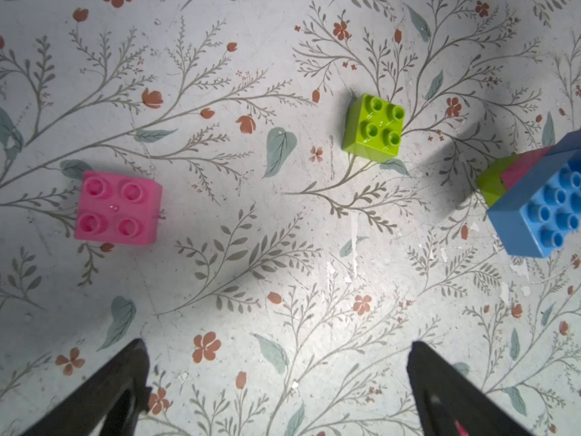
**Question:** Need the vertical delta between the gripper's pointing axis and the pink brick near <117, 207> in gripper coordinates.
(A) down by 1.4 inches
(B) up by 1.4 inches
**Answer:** (B)

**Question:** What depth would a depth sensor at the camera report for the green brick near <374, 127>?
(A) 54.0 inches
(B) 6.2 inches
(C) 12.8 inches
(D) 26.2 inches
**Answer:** (B)

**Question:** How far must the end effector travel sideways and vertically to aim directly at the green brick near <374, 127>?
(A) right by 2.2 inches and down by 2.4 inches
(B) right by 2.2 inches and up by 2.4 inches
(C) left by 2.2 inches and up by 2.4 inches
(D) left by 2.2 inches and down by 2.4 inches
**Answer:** (B)

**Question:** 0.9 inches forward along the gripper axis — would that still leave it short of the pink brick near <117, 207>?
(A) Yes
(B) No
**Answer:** (A)

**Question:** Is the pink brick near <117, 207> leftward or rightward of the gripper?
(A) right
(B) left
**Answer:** (B)

